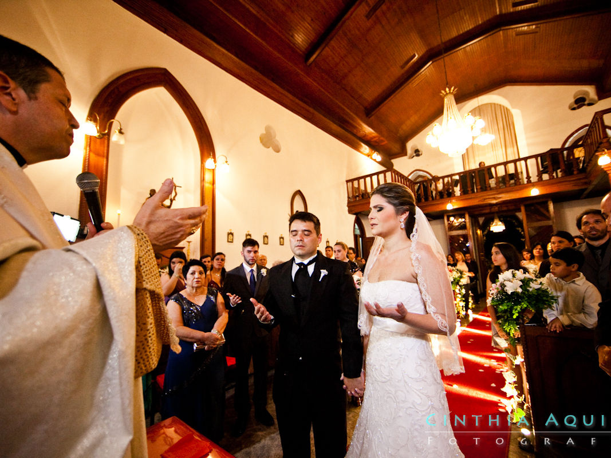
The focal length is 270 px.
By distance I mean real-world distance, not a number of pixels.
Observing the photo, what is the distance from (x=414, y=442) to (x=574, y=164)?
10890 mm

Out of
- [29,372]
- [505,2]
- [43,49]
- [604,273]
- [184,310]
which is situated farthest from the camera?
[505,2]

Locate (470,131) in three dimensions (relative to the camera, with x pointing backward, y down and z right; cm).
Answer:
(-729, -262, 445)

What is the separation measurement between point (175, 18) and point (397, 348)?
7047mm

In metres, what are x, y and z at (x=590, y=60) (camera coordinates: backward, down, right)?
(-9.33, -5.86, 9.92)

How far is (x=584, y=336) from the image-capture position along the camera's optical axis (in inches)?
89.4

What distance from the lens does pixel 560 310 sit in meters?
2.71

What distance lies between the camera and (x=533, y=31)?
9018 millimetres

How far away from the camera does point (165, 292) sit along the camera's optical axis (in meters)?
3.37

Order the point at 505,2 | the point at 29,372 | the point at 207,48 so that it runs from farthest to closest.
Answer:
1. the point at 505,2
2. the point at 207,48
3. the point at 29,372

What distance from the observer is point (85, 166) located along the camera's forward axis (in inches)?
168

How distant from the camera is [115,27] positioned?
4815mm

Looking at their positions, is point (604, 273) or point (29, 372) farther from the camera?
point (604, 273)

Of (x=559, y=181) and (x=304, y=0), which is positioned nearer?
(x=304, y=0)

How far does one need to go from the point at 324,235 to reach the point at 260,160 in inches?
135

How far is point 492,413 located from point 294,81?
8.74 meters

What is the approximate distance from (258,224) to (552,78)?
13.0m

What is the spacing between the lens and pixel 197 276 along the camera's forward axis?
9.11ft

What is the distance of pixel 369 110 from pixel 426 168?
14.5 feet

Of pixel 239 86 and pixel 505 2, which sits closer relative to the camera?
pixel 239 86

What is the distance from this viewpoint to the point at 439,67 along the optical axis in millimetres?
10690

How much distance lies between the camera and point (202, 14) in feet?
19.3

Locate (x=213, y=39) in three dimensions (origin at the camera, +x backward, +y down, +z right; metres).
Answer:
(-6.28, -4.30, -2.09)
